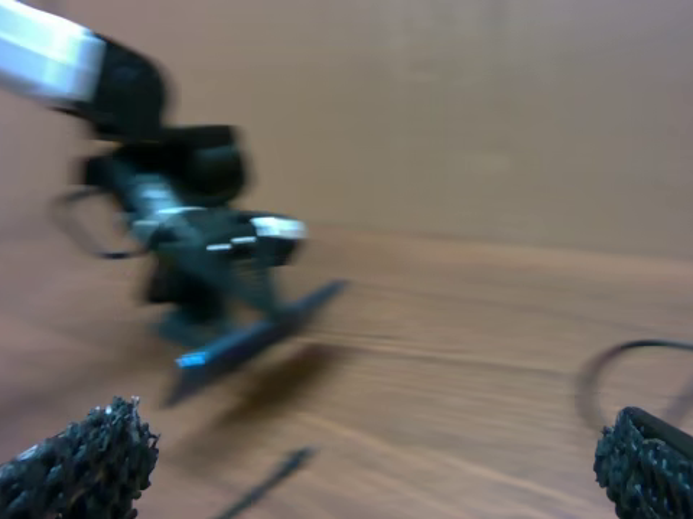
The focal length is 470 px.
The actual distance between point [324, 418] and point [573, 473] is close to 181 mm.
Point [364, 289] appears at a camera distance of 553 mm.
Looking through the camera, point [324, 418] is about 366 mm away.
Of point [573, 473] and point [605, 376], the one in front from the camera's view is point [573, 473].
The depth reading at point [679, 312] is 425 mm.
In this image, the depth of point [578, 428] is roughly 318 mm.
